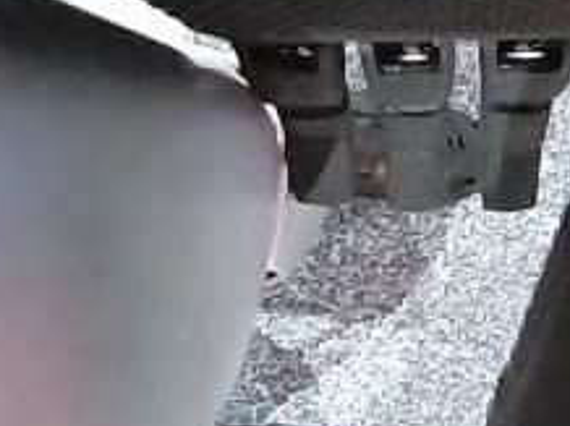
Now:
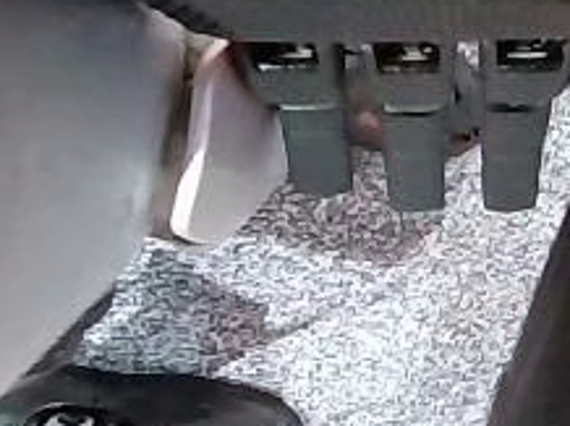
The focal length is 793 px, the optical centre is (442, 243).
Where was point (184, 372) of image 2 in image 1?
[238, 423]
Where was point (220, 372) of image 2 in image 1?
[270, 418]
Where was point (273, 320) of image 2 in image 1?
[308, 361]
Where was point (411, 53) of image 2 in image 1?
on the gripper
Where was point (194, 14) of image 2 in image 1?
on the gripper
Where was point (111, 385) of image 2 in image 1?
out of view
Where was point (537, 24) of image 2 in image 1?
on the gripper
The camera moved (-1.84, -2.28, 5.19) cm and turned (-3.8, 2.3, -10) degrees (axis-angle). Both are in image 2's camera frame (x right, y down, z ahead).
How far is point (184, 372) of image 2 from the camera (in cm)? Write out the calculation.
In image 1: (238, 423)
Lens distortion: small
Corrected for the turn = (238, 423) rotated by (3.8, -2.3, 10) degrees = (183, 330)
Shift in y = 330 - 372 = -42 px
Pixels from centre = 330 - 243 = 87 px
Depth = (focal length * move down - pixels from centre * move ahead) / shift = (793 * (-2.28) - 87 * 5.19) / (-42) = (-1808.04 - 451.53) / (-42) = -2259.57 / (-42) = 53.8 cm
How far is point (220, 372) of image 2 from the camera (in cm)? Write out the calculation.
In image 1: (270, 418)
Lens distortion: small
Corrected for the turn = (270, 418) rotated by (3.8, -2.3, 10) degrees = (215, 330)
Shift in y = 330 - 372 = -42 px
Pixels from centre = 330 - 243 = 87 px
Depth = (focal length * move down - pixels from centre * move ahead) / shift = (793 * (-2.28) - 87 * 5.19) / (-42) = (-1808.04 - 451.53) / (-42) = -2259.57 / (-42) = 53.8 cm
